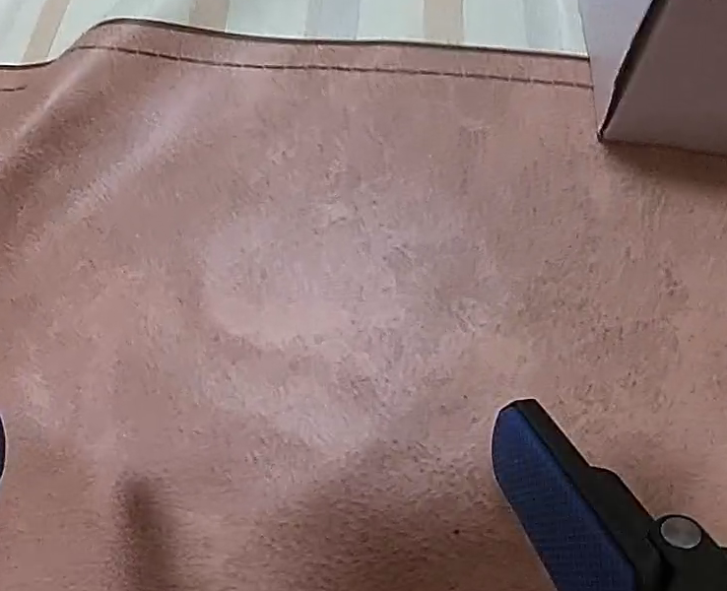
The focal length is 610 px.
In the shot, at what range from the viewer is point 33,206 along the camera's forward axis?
0.572 feet

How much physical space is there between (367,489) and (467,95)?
11.9 centimetres

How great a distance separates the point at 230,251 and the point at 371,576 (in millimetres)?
99

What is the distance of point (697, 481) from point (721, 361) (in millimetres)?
34

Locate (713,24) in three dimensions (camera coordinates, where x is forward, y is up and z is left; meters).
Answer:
(0.112, 0.057, -0.084)

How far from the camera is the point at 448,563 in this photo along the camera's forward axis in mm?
147

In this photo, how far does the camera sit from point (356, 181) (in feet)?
0.572

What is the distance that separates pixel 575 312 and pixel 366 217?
0.065 meters

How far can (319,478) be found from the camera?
0.505 ft

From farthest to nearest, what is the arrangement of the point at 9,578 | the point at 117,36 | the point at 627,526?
1. the point at 117,36
2. the point at 9,578
3. the point at 627,526

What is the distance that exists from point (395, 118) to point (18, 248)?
12.8 cm

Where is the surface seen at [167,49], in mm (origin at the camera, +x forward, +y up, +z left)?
(183, 83, 64)

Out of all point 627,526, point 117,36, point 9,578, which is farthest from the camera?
point 117,36

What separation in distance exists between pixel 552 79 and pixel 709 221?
2.65 inches

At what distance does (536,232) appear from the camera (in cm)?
16.7

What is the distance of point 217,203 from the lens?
0.574 feet

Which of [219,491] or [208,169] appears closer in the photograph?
[219,491]

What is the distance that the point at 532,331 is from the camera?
0.526 feet

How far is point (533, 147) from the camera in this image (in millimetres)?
174

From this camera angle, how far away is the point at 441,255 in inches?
6.59

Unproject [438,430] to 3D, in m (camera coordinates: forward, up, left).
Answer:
(0.155, -0.035, -0.020)

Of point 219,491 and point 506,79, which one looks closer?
point 219,491

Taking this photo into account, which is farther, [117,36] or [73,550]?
[117,36]
